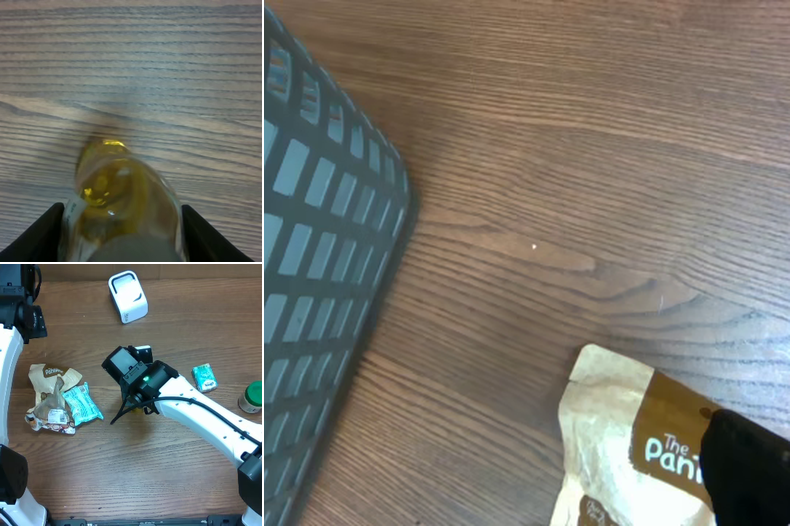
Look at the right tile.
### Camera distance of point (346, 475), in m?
0.348 m.

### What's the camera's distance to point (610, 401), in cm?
27.8 cm.

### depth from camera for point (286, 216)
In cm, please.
20.6 cm.

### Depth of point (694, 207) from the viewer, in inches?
12.6 in.

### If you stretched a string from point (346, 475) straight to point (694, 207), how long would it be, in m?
0.316 m.

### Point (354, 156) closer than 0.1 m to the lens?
No.

